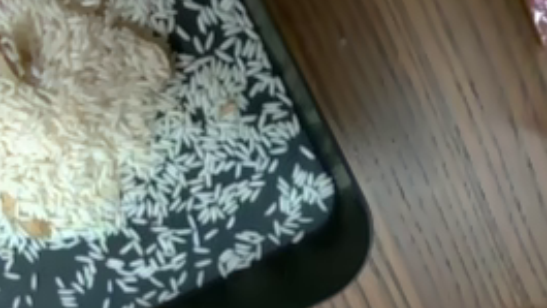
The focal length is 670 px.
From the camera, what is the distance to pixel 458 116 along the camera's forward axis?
0.249 m

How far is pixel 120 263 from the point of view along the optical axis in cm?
26.1

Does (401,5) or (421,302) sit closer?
(401,5)

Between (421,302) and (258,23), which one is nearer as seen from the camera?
(258,23)

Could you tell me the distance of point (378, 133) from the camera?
0.251 metres

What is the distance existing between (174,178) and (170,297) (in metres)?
0.048

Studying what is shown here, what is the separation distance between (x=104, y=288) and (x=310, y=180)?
9.1cm

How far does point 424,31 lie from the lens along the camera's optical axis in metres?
0.243

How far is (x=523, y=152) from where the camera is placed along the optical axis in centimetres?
25.1

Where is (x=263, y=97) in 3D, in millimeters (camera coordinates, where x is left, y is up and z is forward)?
(3, 19, 246)

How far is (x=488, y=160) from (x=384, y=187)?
0.041 metres

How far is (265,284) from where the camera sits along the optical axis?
25.5 centimetres

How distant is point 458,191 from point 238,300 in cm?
9.5

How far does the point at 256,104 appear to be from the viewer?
0.247 meters

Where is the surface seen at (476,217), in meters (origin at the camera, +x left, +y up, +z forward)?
(-0.079, -0.025, 0.257)

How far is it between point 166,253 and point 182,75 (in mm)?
68

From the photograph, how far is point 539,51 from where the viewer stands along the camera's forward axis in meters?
0.243

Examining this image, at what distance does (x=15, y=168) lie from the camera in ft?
0.797

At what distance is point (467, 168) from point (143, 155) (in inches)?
4.77

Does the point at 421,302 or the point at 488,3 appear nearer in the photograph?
the point at 488,3

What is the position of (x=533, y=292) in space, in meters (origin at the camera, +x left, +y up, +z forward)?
(-0.106, -0.056, 0.263)
